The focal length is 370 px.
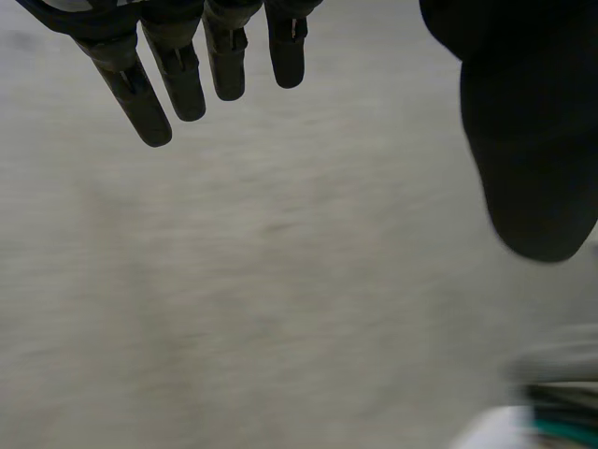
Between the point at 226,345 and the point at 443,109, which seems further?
the point at 443,109

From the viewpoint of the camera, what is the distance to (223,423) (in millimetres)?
586

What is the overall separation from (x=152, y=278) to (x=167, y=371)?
0.15m

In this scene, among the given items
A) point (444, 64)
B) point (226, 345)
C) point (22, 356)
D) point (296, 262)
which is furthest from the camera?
point (444, 64)

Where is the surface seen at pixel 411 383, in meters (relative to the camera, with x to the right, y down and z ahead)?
(0.239, 0.335, 0.782)

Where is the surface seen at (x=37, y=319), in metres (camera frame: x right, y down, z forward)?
(-0.378, 0.132, 0.524)

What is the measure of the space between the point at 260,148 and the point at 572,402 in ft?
2.33

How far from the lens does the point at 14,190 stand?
0.57 m

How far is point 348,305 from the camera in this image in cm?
78.6

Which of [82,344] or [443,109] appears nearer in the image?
[82,344]

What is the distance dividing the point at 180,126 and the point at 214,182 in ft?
0.46

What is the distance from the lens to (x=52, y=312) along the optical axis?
53.5cm

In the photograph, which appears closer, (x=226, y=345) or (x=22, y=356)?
(x=22, y=356)

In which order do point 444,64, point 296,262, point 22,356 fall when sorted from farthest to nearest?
1. point 444,64
2. point 296,262
3. point 22,356

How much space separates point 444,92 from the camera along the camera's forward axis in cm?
132.3

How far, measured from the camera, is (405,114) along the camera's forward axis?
1.16m

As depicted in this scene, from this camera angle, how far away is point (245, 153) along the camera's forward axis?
80.9 centimetres

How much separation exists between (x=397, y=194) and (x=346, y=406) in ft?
1.82

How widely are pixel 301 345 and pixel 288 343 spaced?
2.8cm

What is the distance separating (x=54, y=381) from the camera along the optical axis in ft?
1.66

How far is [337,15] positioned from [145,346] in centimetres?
113.5

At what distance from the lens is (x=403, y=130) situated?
1117 millimetres

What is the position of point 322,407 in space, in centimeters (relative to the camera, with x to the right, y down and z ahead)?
(4.2, 33.1, 67.2)
